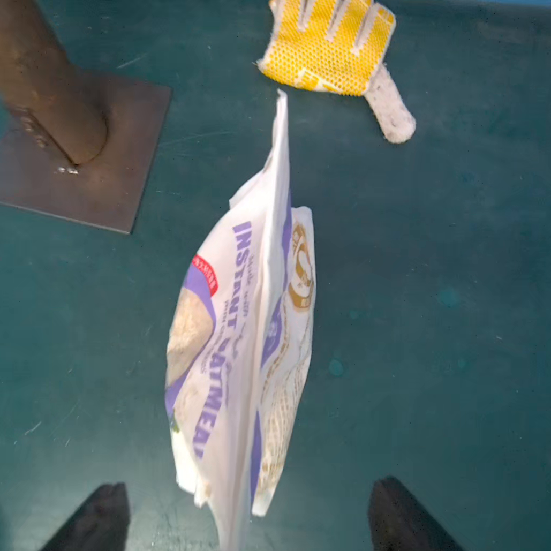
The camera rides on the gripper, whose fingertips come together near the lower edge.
What is the distance between the camera and the bag at <239, 351>? Tell me briefly. Answer: About 141 mm from the camera.
Is the pointing axis of your fingers within 26 mm of the bag at <239, 351>? Answer: yes
